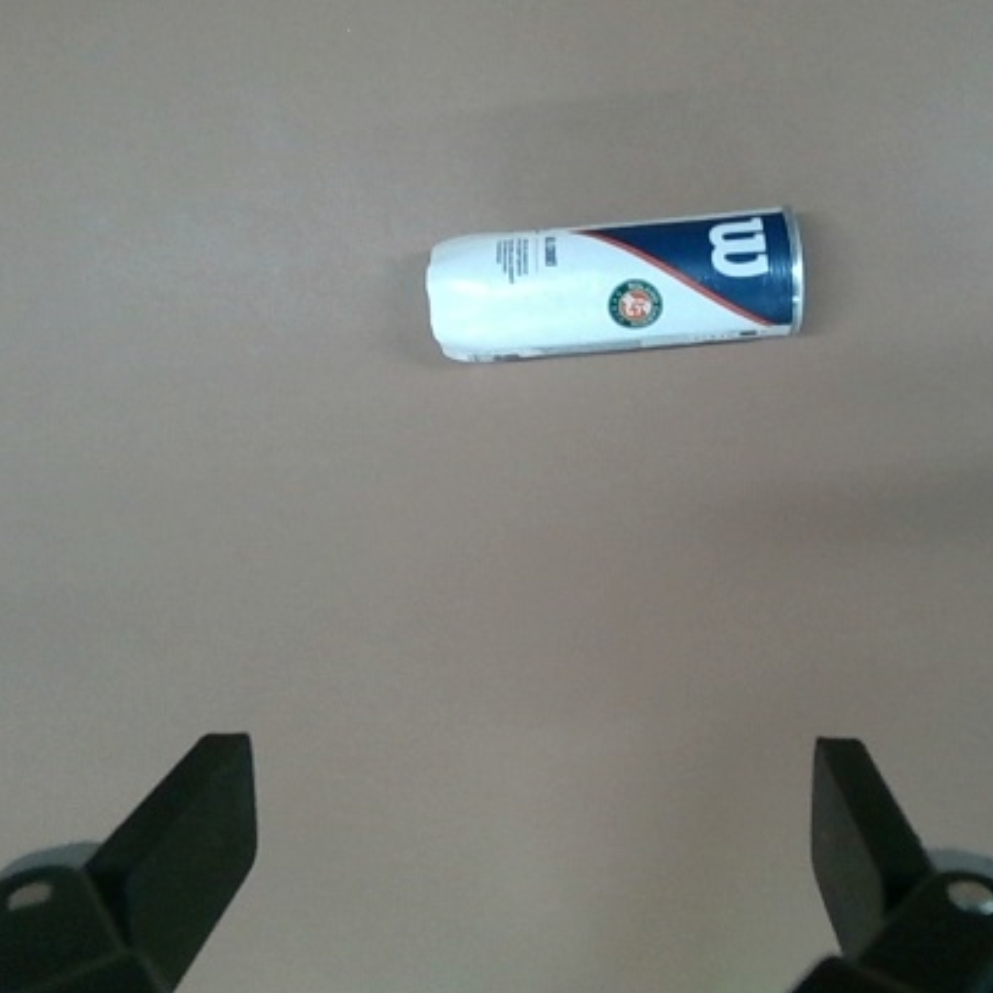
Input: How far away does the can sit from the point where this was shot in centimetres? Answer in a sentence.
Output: It's 52.4 cm away.
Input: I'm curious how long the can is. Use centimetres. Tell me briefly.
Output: Looks like 20.6 cm.
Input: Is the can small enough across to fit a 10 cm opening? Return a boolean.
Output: True
